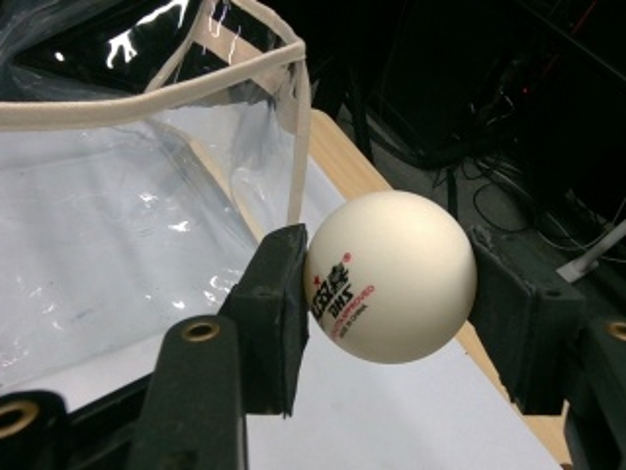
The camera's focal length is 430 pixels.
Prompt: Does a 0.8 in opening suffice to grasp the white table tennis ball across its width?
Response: No

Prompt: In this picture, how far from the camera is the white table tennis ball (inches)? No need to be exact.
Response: About 3 in

